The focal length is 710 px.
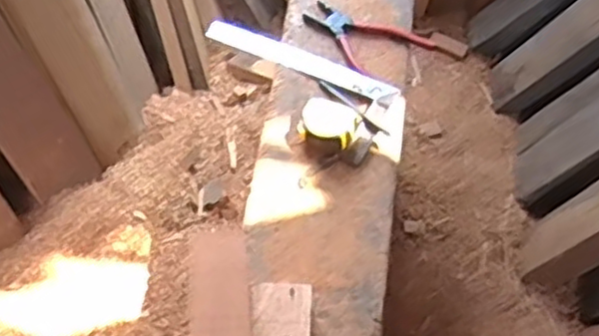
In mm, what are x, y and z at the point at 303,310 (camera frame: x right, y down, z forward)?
(5, 150, 748)

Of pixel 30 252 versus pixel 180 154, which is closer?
pixel 30 252

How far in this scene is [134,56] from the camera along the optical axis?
1.318 metres

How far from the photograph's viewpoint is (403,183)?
1.545 meters

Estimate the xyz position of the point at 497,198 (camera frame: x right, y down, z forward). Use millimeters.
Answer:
(431, 67, 1543)

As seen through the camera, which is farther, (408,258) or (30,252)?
(408,258)

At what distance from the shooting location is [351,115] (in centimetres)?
90.1

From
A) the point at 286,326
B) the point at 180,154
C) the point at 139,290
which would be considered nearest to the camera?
the point at 286,326

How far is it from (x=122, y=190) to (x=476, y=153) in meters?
0.795

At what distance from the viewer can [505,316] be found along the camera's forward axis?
1.416 m

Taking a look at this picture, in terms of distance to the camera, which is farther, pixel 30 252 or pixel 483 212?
pixel 483 212

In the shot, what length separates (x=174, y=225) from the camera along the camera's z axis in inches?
47.12

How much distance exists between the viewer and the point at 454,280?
1.458 metres

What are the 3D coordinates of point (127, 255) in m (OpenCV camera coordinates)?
(-0.272, 0.139, 1.126)

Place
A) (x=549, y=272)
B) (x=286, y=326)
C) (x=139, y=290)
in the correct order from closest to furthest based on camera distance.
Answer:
(x=286, y=326) → (x=139, y=290) → (x=549, y=272)

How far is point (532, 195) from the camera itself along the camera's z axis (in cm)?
148.4

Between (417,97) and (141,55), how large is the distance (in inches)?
24.95

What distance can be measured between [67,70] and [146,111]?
222 millimetres

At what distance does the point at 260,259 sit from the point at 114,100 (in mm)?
543

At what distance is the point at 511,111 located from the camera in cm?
156.5

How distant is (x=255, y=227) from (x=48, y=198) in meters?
0.489

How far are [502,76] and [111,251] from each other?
3.229 feet

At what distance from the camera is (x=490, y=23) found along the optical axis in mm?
1613
